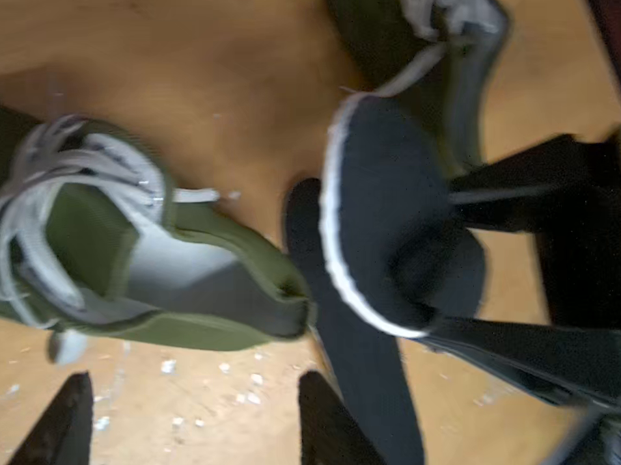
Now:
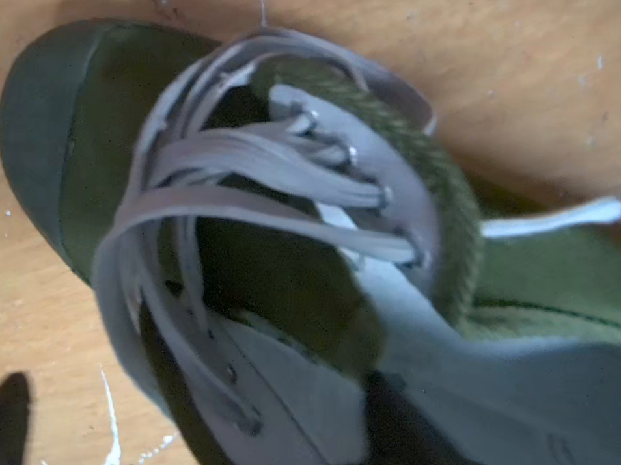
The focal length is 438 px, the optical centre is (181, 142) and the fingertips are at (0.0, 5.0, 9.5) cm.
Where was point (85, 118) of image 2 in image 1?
out of view
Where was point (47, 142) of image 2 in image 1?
out of view
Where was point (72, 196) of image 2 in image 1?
out of view
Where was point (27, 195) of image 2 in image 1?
out of view
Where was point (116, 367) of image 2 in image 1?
out of view
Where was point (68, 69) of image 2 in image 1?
out of view
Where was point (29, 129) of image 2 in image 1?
out of view
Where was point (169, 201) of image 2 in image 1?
[55, 178]
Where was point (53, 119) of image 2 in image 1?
out of view
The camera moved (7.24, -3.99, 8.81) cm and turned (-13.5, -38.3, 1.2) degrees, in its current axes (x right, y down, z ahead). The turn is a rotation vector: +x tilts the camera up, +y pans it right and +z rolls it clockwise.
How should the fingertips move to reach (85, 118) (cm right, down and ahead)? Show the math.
Same point in image 1: out of view, so can't triangulate
Depth by eye ≈ 14.7 cm
Right of the camera = (x - centre x) · depth / focal length = (85 - 181) · 14.7 / 438 = -3.2 cm
Down from the camera = (y - centre y) · depth / focal length = (118 - 142) · 14.7 / 438 = -0.8 cm
Offset = (right, down, depth) - fingertips = (-3.2, -0.8, 14.7) - (0.0, 5.0, 9.5) = (-3.2, -5.8, 5.2) cm
Would closing now pinch that exact spot? no
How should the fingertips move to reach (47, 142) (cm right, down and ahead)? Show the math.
Same point in image 1: out of view, so can't triangulate
Depth by eye ≈ 15.4 cm
Right of the camera = (x - centre x) · depth / focal length = (47 - 181) · 15.4 / 438 = -4.7 cm
Down from the camera = (y - centre y) · depth / focal length = (142 - 142) · 15.4 / 438 = 0.0 cm
Offset = (right, down, depth) - fingertips = (-4.7, 0.0, 15.4) - (0.0, 5.0, 9.5) = (-4.7, -5.0, 5.9) cm
Would closing now pinch that exact spot? no
